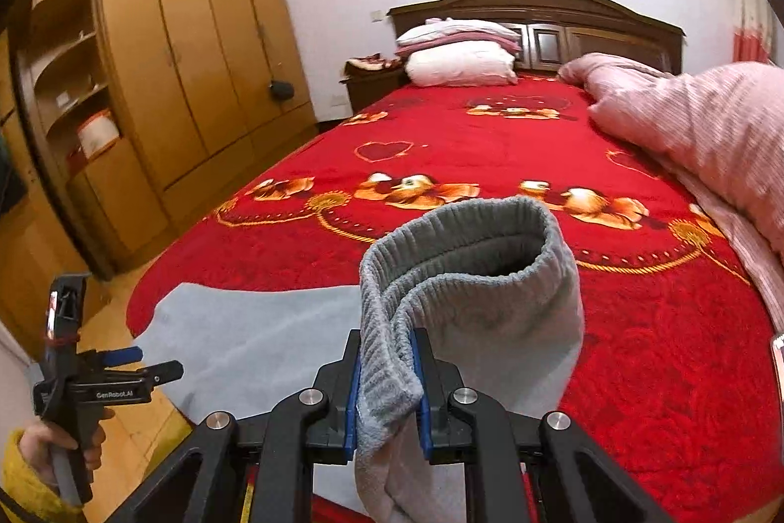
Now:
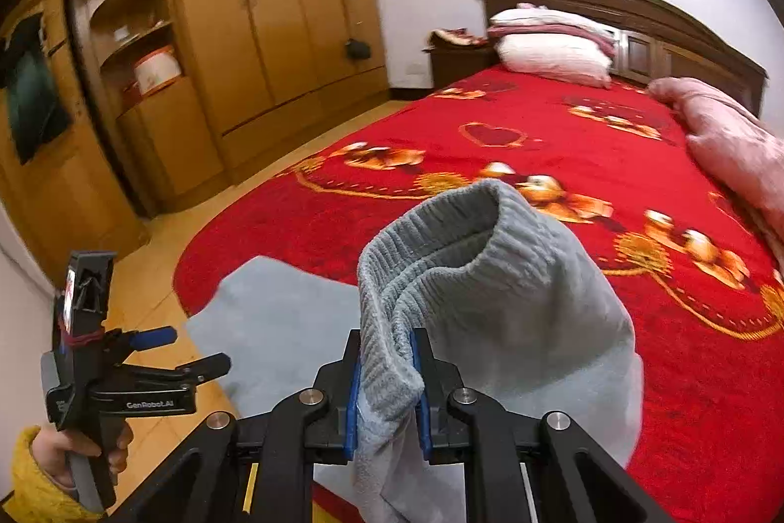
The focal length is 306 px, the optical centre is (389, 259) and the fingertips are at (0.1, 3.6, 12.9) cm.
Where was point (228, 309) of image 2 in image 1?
[163, 327]
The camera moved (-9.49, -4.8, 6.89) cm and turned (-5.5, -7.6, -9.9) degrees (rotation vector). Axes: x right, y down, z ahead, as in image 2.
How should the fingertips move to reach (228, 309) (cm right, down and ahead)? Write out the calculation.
In image 1: (163, 327)
Lens distortion: large, but it mostly cancels out here
With the camera's turn undone = (163, 327) rotated by (5.5, 7.6, 9.9) degrees = (217, 260)
Shift in y = 260 - 309 = -49 px
Pixels from centre = 260 - 259 = 1 px
Depth = (focal length * move down - pixels from centre * move ahead) / shift = (306 * (-4.8) - 1 * 6.89) / (-49) = (-1468.8 - 6.89) / (-49) = -1475.69 / (-49) = 30.1 cm
Right of the camera ≈ -17.8 cm
Down from the camera ≈ 5.6 cm
Offset = (right, down, depth) - fingertips = (-17.8, 5.6, 30.1) - (0.1, 3.6, 12.9) = (-17.9, 2.0, 17.2) cm
Between the fingers? no
